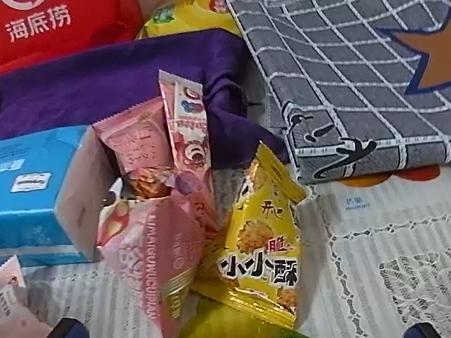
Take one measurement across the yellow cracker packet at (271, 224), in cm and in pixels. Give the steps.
Physical size ~ 7.8 cm
Opposite edges: (241, 310), (289, 174)
Apparent size = sqrt((289 - 241)**2 + (310 - 174)**2) = 144 px
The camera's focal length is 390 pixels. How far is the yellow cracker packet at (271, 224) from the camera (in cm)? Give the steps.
Depth = focal length * physical size / apparent size = 390 * 7.8 / 144 = 21.1 cm
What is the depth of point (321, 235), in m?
0.238
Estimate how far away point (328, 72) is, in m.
0.320
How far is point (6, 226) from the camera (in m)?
0.209
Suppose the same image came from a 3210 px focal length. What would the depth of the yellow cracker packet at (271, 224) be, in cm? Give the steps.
Depth = focal length * physical size / apparent size = 3210 * 7.8 / 144 = 173.9 cm
